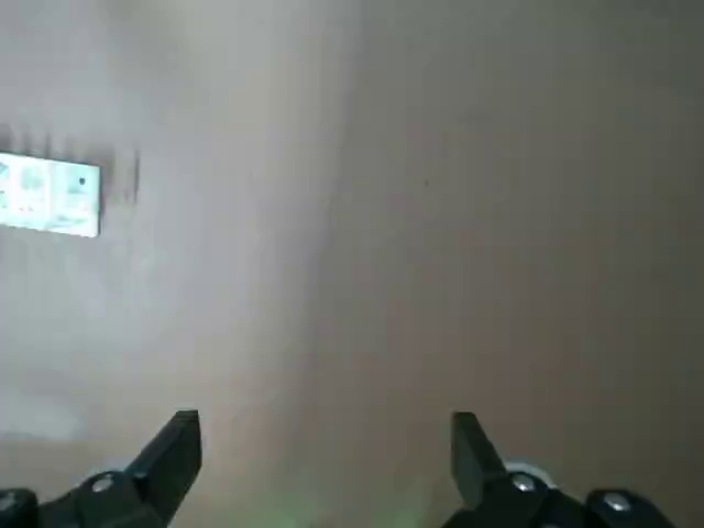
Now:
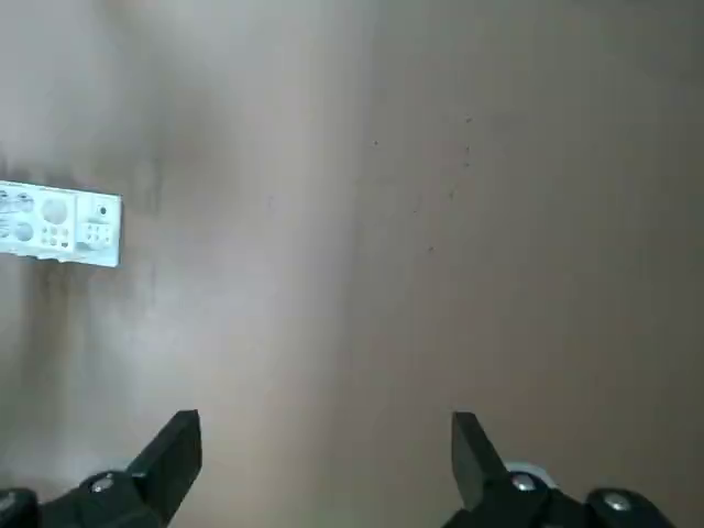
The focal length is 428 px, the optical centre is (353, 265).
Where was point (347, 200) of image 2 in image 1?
[322, 190]
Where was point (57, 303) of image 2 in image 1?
[30, 270]
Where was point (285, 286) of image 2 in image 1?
[257, 269]
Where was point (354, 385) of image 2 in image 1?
[318, 369]
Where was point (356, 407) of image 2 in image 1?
[319, 390]
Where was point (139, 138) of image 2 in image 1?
[121, 113]
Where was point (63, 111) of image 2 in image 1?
[46, 80]
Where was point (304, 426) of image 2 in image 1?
[267, 405]
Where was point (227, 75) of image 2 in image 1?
[213, 58]
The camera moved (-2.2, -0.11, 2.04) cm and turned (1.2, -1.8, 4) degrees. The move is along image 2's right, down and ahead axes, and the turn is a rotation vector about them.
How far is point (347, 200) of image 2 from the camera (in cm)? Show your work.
Same point in image 1: (322, 190)
Lens distortion: small
With the camera's turn undone = (322, 190) rotated by (-1.2, 1.8, -4) degrees = (331, 201)
Shift in x = 331 - 347 = -16 px
Pixels from centre = 331 - 353 = -22 px
Depth = (focal length * move right - pixels from centre * move ahead) / shift = (428 * (-2.2) - (-22) * 2.04) / (-16) = (-941.6 - (-44.88)) / (-16) = -896.72 / (-16) = 56.0 cm
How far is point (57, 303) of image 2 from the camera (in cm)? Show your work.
Same point in image 1: (30, 270)
Lens distortion: small
With the camera's turn undone = (30, 270) rotated by (-1.2, 1.8, -4) degrees = (52, 300)
Shift in x = 52 - 57 = -5 px, too small to triangulate
Depth by eye ≈ 61.0 cm
